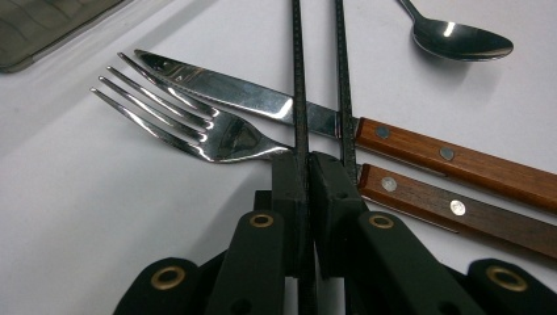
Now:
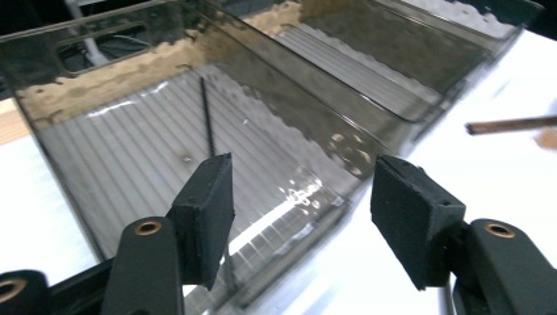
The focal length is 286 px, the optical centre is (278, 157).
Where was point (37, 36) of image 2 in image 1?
out of view
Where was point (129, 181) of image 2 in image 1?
out of view
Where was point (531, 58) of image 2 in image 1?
out of view
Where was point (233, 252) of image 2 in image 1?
out of view
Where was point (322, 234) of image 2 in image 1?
out of view
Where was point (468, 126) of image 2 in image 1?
out of view
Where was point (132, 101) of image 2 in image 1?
out of view
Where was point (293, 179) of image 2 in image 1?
out of view
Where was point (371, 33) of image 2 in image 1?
out of view
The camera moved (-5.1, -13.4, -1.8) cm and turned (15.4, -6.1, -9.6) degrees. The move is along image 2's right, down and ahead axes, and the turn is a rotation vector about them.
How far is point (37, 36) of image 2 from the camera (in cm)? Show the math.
In image 1: out of view, so can't triangulate
Depth ≈ 22.9 cm
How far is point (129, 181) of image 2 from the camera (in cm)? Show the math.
In image 1: out of view, so can't triangulate
Depth ≈ 23.2 cm
